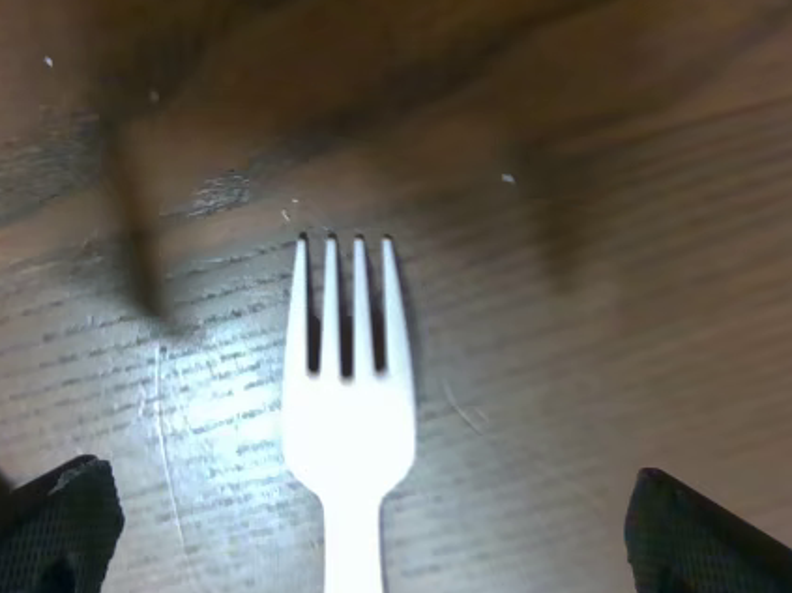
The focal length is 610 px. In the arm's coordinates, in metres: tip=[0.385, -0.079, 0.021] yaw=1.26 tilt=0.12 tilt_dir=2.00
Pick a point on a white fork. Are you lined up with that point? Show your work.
White fork: at (345, 414)
Spot straight below the gripper: (353, 431)
Gap right in the image ≈ -0.001 m
Gap up in the image ≈ 0.003 m
Image right, in the arm's axes = (cos(yaw), sin(yaw)) = (cos(1.26), sin(1.26)) = (0.306, 0.952)
Image up, in the arm's axes = (-sin(yaw), cos(yaw)) = (-0.952, 0.306)
Move = gap right × image right + gap up × image up = -0.001 × (0.306, 0.952) + 0.003 × (-0.952, 0.306) = (-0.003, 0.000) m
New position = tip + move = (0.385, -0.079) + (-0.003, 0.000) = (0.382, -0.079) m
Distance to move = √((-0.003)² + 0.000²) = 0.003 m
Lined up (within 0.02 m)? 0.003 < 0.02, so yes
